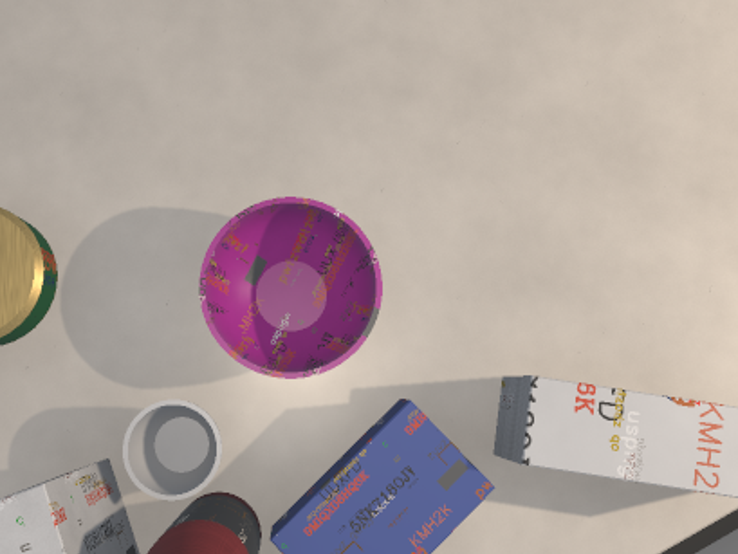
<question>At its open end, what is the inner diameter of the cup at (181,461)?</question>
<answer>5 centimeters.</answer>
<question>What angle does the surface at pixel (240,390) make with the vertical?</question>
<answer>90°.</answer>
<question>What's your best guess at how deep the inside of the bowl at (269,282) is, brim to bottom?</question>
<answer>5 centimeters.</answer>
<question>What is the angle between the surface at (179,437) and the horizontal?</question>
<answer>0°.</answer>
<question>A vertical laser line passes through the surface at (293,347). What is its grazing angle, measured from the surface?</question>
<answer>48°.</answer>
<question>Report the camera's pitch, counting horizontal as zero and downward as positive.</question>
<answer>80°.</answer>
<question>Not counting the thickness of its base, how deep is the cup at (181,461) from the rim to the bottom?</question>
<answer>4 centimeters.</answer>
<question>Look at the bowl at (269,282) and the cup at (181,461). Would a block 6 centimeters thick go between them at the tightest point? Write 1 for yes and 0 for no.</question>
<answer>0</answer>
